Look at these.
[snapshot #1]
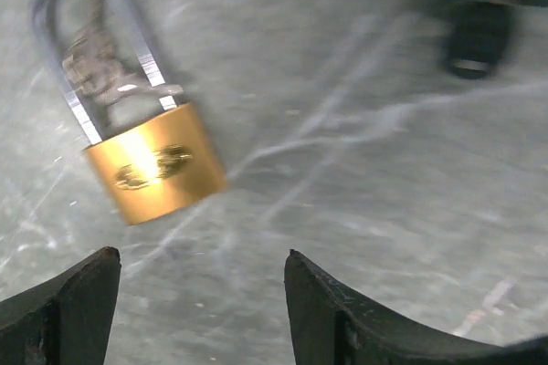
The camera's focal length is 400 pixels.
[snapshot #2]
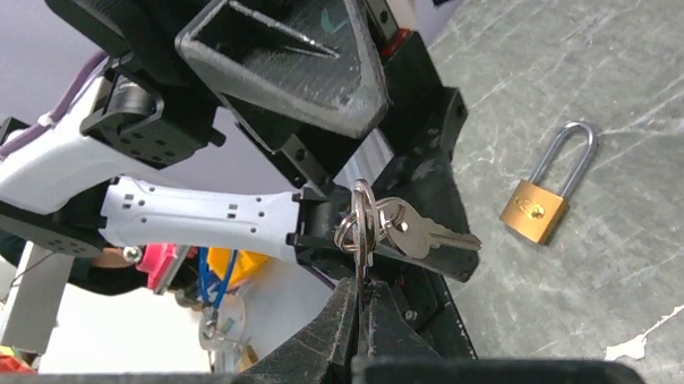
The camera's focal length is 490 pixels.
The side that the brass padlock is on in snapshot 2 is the right.
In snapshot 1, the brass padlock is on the left.
